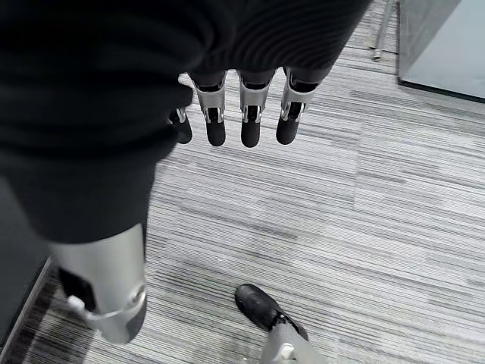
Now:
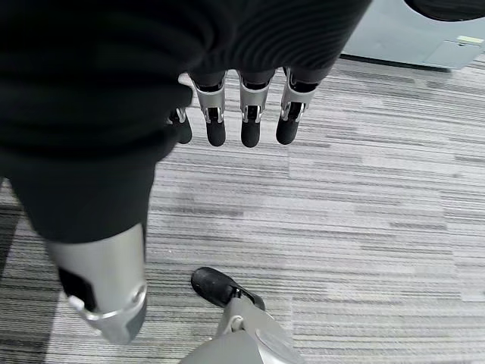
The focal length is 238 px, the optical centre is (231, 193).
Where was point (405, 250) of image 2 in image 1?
[482, 315]
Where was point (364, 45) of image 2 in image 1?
[457, 80]
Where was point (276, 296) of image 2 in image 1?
[322, 333]
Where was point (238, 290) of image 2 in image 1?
[282, 315]
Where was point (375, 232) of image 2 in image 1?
[448, 287]
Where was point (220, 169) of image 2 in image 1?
[280, 188]
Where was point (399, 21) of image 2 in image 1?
out of view
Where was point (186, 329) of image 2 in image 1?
[223, 342]
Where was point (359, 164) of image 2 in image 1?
[438, 207]
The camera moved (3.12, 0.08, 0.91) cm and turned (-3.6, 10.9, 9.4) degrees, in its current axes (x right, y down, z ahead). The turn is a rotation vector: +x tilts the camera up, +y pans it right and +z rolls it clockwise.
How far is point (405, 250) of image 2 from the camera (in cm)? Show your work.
Same point in image 1: (482, 315)
Lens distortion: too large to triangulate
Estimated depth ≈ 62.9 cm
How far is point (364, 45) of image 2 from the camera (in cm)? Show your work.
Same point in image 1: (457, 80)
Lens distortion: small
Without the rotation = (457, 80) rotated by (3.6, -10.9, -9.4) degrees = (370, 49)
Parallax in x = 370 - 364 = 6 px, too small to triangulate
Estimated depth ≈ 76.3 cm
